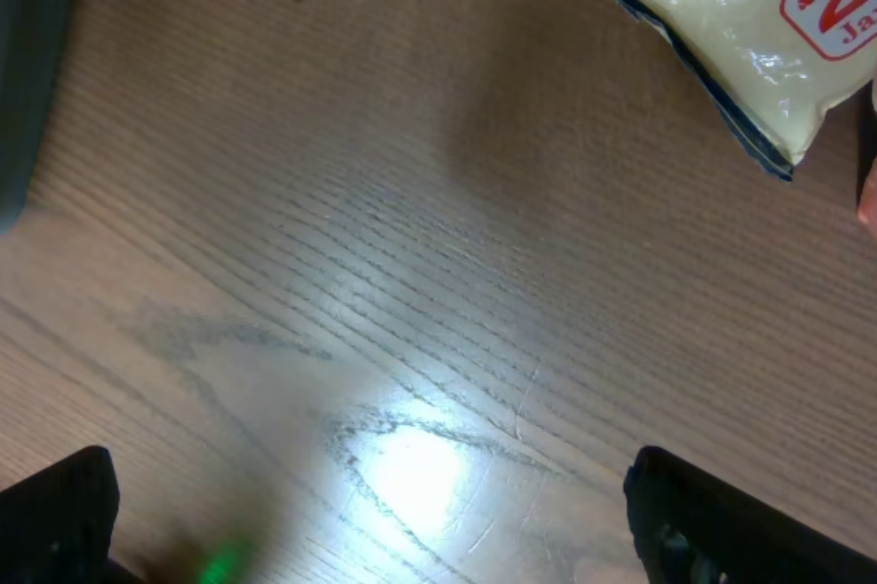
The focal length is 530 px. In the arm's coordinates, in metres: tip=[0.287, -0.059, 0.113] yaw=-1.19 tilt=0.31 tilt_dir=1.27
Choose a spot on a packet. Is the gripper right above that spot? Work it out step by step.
Packet: at (778, 55)
Where the gripper would land: (438, 297)
Gap right in the picture ≈ 0.087 m
Gap up in the picture ≈ 0.082 m
Picture right, in the arm's axes = (cos(yaw), sin(yaw)) = (cos(-1.19), sin(-1.19)) = (0.372, -0.928)
Picture up, in the arm's axes = (-sin(yaw), cos(yaw)) = (0.928, 0.372)
Move = gap right · picture right + gap up · picture up = 0.087 · (0.372, -0.928) + 0.082 · (0.928, 0.372) = (0.108, -0.050) m
Target = tip + move = (0.287, -0.059) + (0.108, -0.050) = (0.395, -0.109) m
Distance to move = √(0.108² + (-0.050)²) = 0.119 m
Lined up (within 0.02 m)? 0.119 ≥ 0.02, so no
